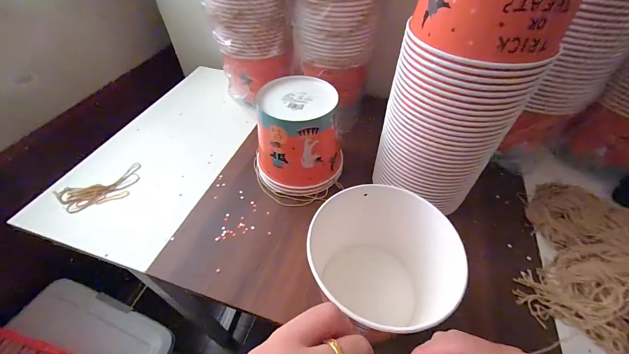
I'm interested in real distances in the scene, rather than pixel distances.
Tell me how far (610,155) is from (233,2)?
0.744m

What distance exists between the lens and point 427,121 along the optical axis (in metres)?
0.403

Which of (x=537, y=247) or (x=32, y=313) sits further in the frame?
(x=32, y=313)

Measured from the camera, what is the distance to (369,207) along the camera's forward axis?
0.362 m

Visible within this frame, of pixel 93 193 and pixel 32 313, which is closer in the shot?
pixel 93 193

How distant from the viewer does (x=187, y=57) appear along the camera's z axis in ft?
3.238

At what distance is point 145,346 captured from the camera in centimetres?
75.6

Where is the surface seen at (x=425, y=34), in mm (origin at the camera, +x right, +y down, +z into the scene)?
(121, -155, 302)

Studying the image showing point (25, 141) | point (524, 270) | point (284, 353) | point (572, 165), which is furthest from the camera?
point (25, 141)

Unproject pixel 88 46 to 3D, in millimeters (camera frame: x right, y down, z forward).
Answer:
(-652, -378, 804)

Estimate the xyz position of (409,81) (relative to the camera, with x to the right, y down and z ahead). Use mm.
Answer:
(129, -130, 380)

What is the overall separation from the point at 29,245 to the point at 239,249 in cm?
77.4

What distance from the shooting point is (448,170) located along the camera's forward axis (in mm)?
431

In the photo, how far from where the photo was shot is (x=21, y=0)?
2.084 feet

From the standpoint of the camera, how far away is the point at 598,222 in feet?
1.389

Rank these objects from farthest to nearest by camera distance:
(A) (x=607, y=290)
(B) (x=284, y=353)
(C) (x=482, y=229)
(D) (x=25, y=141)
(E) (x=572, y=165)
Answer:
(D) (x=25, y=141)
(E) (x=572, y=165)
(C) (x=482, y=229)
(A) (x=607, y=290)
(B) (x=284, y=353)

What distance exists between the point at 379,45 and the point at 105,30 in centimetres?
81.4

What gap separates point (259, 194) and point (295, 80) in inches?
8.47

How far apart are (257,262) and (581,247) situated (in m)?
0.484

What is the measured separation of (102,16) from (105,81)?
0.608 feet

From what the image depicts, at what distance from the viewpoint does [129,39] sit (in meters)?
0.892

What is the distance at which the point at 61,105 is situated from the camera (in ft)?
2.599

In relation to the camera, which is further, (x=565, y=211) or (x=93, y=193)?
(x=93, y=193)
